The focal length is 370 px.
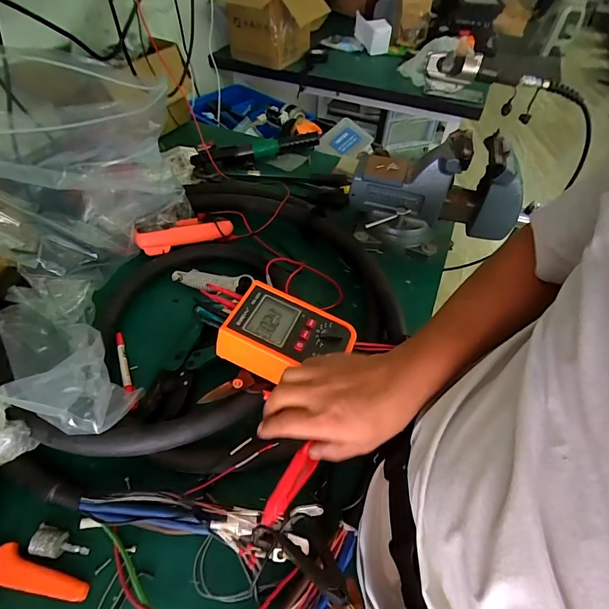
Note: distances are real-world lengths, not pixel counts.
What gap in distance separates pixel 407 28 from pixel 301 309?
145.4 cm

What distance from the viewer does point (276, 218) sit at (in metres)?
0.734

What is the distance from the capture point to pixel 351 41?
4.591 ft

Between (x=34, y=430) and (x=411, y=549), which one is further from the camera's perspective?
(x=34, y=430)

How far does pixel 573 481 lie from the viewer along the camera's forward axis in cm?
20.6

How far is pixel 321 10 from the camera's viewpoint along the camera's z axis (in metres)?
1.210

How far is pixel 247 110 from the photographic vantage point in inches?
49.52

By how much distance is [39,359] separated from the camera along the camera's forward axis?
51.1 centimetres

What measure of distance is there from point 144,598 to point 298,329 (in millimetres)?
320

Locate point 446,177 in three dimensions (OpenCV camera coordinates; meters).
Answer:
(0.247, -0.220, 0.637)

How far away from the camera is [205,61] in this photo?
45.75 inches

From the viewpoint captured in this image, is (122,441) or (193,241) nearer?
(122,441)

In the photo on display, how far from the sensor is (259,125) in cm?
120.0

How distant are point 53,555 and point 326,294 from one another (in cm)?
49.3

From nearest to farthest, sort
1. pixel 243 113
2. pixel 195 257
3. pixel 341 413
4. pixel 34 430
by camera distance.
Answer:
pixel 341 413 → pixel 34 430 → pixel 195 257 → pixel 243 113

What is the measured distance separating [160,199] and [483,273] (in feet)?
1.886

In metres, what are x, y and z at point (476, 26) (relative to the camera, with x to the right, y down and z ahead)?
(0.649, -1.051, 1.383)

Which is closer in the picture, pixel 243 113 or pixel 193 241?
pixel 193 241

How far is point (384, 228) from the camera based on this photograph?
706mm

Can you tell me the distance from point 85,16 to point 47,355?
87.0cm

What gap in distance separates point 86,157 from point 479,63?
1164mm

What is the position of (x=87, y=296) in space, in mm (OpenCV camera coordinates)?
(-355, -13, 599)

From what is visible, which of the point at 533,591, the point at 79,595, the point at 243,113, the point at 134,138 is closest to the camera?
the point at 533,591
